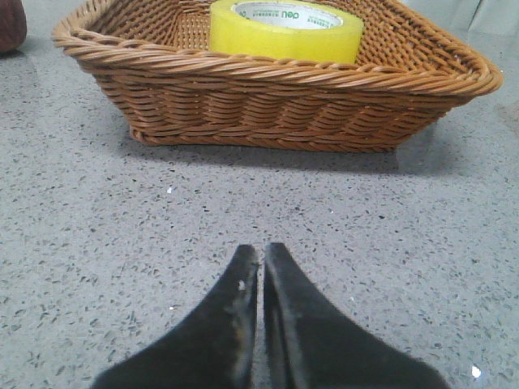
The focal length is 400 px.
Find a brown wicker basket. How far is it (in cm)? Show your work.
Pixel: (179, 92)
Edges: (94, 75), (501, 75)
Span in pixels = 501 - 94 = 407 px
True span ≈ 21.4 cm
Depth = focal length × true span / span in pixels = 400 × 21.4 / 407 = 21.0 cm
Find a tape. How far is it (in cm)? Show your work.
Pixel: (235, 27)
Edges: (211, 23), (361, 34)
Span in pixels = √((361 - 211)² + (34 - 23)²) = 150 px
True span ≈ 10.2 cm
Depth = focal length × true span / span in pixels = 400 × 10.2 / 150 = 27.2 cm
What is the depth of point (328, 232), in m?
0.20
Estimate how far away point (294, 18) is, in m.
0.33
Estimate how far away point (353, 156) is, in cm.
26.1
